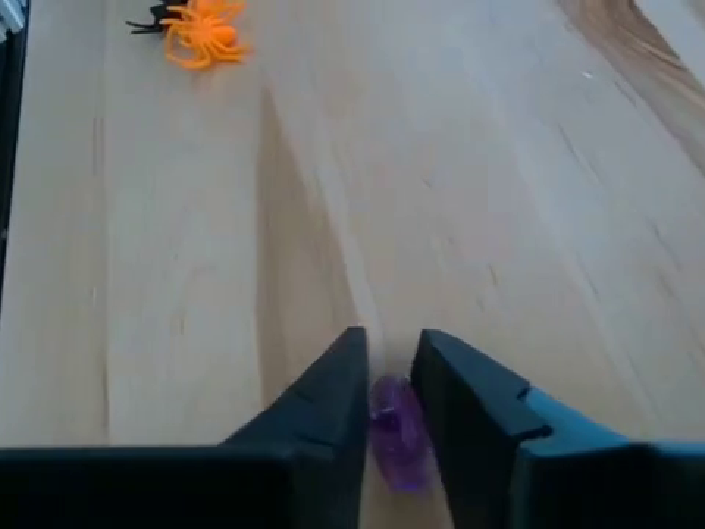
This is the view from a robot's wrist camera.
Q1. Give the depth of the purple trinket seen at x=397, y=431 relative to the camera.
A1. Approximately 10 cm

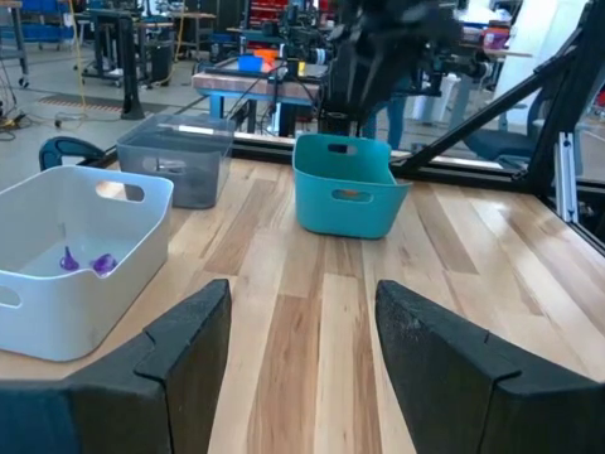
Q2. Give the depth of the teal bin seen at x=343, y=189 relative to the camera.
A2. Approximately 49 cm

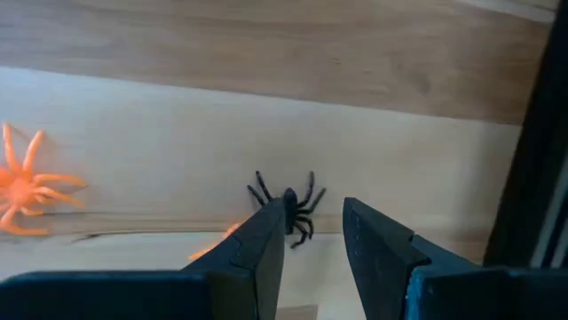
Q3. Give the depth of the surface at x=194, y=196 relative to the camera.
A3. Approximately 10 cm

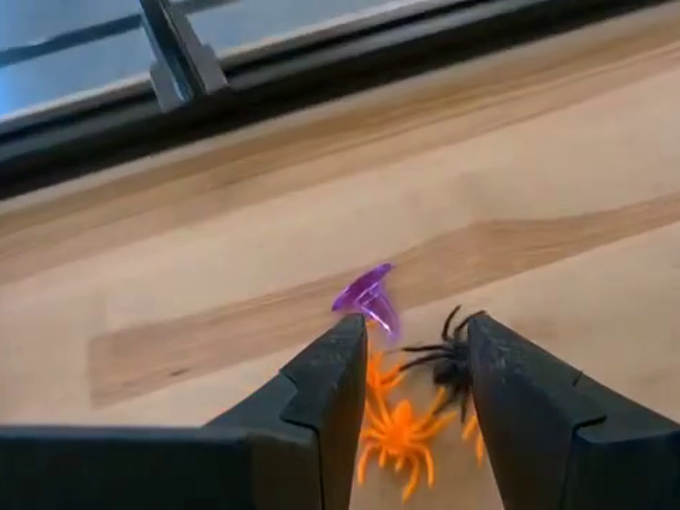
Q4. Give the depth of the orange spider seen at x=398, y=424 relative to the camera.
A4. Approximately 14 cm

